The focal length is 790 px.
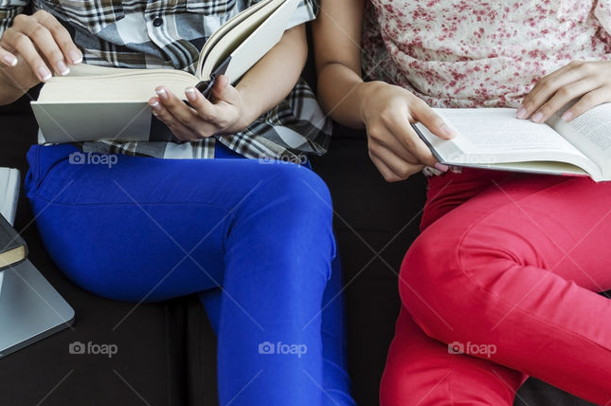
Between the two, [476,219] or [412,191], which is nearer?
[476,219]

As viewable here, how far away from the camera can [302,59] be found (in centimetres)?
121

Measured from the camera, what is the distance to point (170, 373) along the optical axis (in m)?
1.01

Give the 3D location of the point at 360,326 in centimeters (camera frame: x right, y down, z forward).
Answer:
(7, 17, 110)

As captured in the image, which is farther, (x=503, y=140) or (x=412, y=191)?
(x=412, y=191)

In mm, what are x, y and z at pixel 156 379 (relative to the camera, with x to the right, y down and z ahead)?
(-186, 221, 994)

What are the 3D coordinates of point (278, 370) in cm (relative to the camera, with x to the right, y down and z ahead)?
(-3, 18, 85)

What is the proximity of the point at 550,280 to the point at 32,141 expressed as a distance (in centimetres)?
90

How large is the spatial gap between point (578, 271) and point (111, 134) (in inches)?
24.2

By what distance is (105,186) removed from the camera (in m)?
1.04

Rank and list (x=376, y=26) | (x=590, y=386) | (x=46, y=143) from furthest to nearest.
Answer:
(x=376, y=26) → (x=46, y=143) → (x=590, y=386)

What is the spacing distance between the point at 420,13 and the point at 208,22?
31cm

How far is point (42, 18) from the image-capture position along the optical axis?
0.95 metres

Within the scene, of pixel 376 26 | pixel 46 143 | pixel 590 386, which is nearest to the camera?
pixel 590 386

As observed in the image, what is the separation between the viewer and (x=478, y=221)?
100cm

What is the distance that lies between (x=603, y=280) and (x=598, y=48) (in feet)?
1.22

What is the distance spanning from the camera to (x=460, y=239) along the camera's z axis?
974 mm

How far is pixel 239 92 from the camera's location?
1.11 m

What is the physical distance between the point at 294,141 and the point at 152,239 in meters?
0.32

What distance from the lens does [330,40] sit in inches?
48.5

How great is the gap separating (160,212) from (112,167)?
107 mm

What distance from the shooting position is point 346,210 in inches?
49.8
